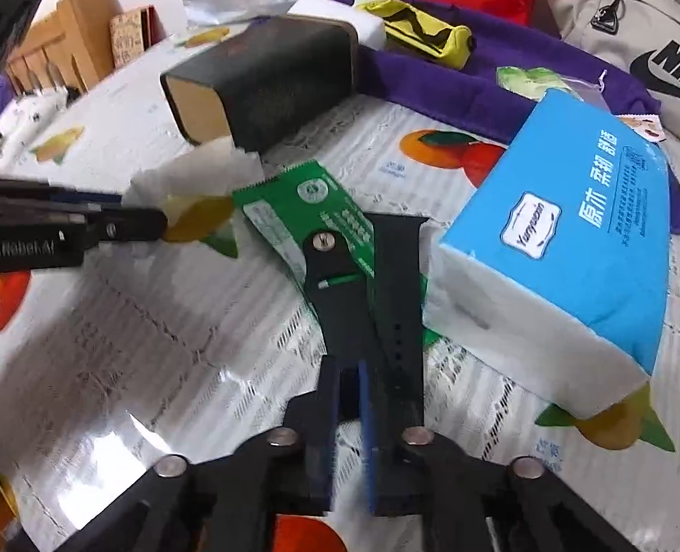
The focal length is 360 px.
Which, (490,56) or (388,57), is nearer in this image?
(388,57)

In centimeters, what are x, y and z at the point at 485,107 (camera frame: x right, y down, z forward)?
(9.7, -11.3, 20.7)

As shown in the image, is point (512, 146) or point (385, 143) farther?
point (385, 143)

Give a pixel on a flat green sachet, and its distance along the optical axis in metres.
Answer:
(306, 211), 0.184 metres

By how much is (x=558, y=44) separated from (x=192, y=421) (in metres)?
0.46

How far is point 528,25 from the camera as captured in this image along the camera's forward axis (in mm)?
301

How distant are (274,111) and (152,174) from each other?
83 millimetres

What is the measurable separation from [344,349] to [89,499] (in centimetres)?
14.1

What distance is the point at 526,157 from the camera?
12.7 cm

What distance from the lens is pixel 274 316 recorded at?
0.16 metres

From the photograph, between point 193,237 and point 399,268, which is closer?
point 399,268

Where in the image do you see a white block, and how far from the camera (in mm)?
(324, 11), 228 mm

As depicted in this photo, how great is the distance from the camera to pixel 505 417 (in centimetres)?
12.5

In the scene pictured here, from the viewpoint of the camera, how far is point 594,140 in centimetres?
13.0

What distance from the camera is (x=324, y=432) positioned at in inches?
3.14

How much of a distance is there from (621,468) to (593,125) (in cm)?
16.6

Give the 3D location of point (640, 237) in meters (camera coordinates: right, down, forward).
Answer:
(0.112, -0.014, 0.099)

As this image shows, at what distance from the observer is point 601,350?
88 mm

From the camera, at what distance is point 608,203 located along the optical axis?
0.11 metres
